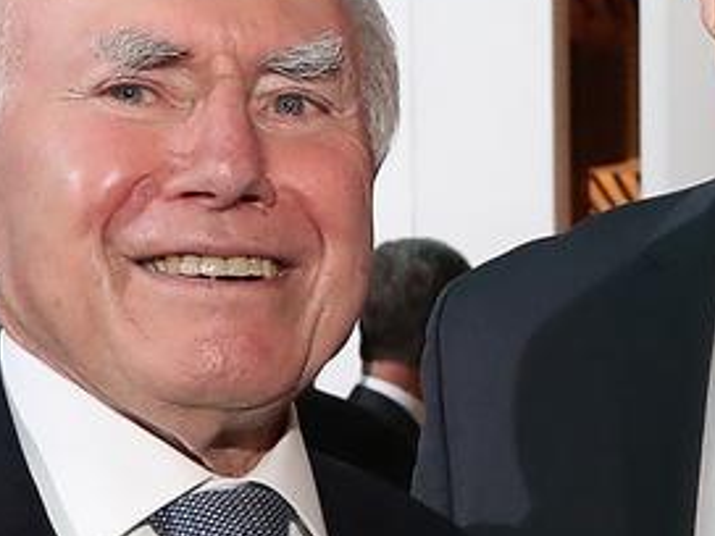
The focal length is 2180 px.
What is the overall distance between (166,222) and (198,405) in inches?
5.5

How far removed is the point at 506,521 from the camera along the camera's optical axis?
203 centimetres

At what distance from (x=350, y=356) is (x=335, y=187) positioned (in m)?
6.19

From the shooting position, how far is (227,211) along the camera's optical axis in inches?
62.5

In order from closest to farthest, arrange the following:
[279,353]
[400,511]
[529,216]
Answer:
[279,353] → [400,511] → [529,216]

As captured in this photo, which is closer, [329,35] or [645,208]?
[329,35]

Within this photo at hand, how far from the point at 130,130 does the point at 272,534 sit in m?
0.33

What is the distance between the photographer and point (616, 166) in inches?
582

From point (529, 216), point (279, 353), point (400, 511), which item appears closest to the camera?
point (279, 353)

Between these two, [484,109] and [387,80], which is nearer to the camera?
[387,80]

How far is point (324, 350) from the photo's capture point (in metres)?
1.67

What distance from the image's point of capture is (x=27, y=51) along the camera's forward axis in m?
1.60

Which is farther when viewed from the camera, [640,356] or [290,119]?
[640,356]

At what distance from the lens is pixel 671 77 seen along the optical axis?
6.18 meters

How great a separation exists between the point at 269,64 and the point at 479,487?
601mm

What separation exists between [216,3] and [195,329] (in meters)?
0.24

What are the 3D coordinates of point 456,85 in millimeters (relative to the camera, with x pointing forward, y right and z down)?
(7994, 361, -671)

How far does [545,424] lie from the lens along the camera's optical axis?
204 centimetres

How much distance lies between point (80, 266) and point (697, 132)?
4722mm

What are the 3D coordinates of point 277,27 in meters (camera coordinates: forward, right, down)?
(1.62, -0.06, -0.18)

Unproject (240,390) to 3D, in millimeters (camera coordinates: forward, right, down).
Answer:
(1606, -85, 89)

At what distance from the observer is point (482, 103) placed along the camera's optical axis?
8003mm

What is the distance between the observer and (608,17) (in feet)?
48.0
